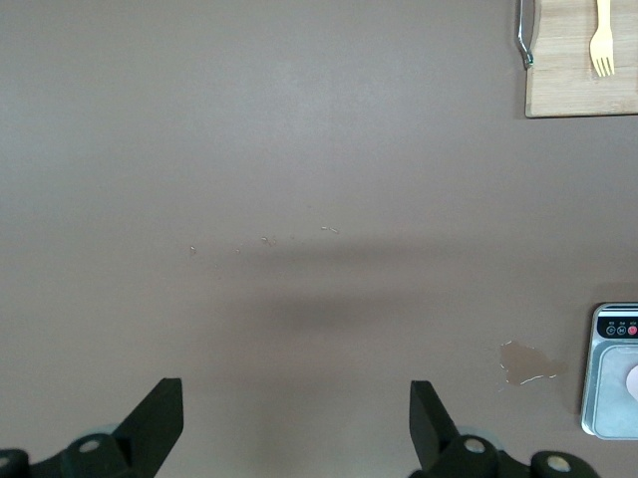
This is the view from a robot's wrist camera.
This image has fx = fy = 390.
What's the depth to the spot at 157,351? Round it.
Depth: 0.57 m.
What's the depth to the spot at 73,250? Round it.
Depth: 0.55 m.
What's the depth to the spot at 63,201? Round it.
Depth: 0.53 m.
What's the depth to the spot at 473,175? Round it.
Depth: 0.51 m.
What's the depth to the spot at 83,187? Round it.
Depth: 0.53 m.
